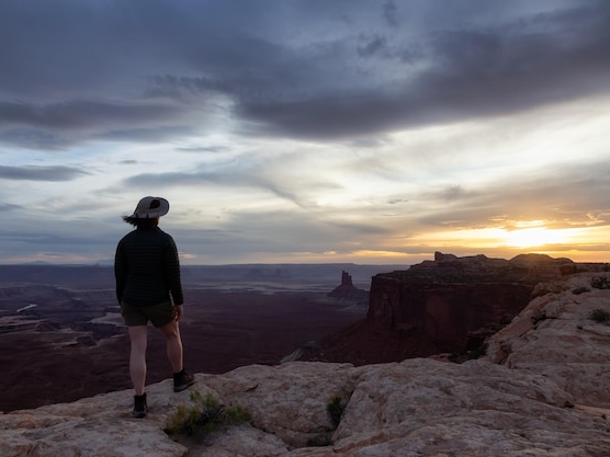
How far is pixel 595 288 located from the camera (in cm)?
1190

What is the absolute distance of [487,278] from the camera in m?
41.6

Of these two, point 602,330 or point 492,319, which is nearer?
point 602,330

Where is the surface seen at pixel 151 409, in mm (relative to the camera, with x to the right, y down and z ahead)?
(-1783, 2109, 4772)

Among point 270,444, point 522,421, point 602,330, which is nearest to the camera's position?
point 522,421

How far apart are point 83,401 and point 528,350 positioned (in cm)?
758

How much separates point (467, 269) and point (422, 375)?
51132 mm

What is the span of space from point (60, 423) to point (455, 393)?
4.33 metres

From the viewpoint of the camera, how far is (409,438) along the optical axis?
3.27m

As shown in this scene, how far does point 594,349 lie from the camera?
7278mm

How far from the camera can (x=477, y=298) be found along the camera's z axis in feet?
126

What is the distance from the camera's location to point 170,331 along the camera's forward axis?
4.99 meters

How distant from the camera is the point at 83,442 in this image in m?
3.71

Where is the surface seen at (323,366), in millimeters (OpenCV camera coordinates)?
(312, 2424, 7269)

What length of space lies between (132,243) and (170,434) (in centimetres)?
210

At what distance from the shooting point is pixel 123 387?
4001cm

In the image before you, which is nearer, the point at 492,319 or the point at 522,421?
the point at 522,421

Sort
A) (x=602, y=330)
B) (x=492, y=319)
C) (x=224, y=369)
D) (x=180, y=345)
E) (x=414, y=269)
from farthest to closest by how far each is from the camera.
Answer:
(x=414, y=269)
(x=224, y=369)
(x=492, y=319)
(x=602, y=330)
(x=180, y=345)

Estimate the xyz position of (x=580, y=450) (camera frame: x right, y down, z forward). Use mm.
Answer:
(1893, 1532, 2906)

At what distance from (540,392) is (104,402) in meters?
5.48

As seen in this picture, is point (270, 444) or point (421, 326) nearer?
point (270, 444)

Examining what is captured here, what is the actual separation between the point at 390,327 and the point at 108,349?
40.8m

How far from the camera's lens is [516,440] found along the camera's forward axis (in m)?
3.18
